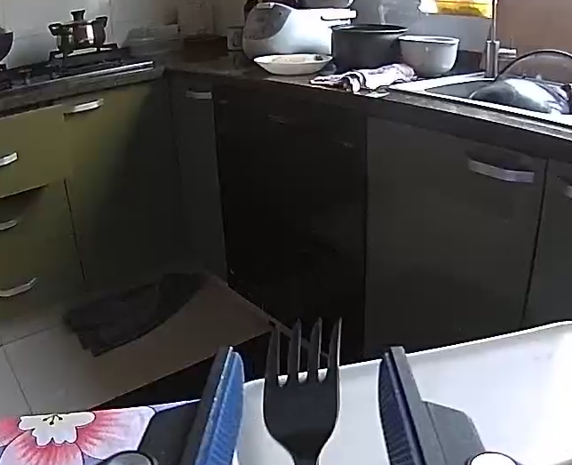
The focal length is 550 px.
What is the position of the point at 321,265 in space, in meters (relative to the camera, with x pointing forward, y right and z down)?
(1.382, 0.088, 0.083)

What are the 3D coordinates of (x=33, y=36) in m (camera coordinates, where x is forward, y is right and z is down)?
(1.889, -0.999, -0.766)

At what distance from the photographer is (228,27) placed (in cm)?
215.6

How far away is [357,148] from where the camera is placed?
3.735ft

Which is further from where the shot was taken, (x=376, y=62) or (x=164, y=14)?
(x=164, y=14)

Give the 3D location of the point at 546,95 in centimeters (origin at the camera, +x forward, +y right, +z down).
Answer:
(103.6, 54.8, -29.0)

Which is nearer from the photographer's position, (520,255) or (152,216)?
(520,255)

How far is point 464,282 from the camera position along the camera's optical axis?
1012mm

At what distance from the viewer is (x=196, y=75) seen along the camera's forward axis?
1571 millimetres

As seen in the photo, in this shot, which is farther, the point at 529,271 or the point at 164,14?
the point at 164,14

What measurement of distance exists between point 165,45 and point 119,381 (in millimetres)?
1378

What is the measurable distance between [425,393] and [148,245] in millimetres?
1802

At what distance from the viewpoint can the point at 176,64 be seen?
174.7cm

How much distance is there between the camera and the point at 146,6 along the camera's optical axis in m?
2.157

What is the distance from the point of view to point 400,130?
1023 millimetres

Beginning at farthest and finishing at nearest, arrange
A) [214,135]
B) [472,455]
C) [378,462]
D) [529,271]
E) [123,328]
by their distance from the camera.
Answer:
[123,328], [214,135], [529,271], [378,462], [472,455]

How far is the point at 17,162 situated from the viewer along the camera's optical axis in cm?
141.3

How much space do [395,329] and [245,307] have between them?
0.757 meters

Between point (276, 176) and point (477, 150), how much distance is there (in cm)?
63.3

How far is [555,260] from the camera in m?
0.826

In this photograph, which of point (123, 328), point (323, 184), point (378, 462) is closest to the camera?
point (378, 462)

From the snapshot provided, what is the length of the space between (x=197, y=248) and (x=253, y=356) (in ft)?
1.671

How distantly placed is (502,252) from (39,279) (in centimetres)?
142.8
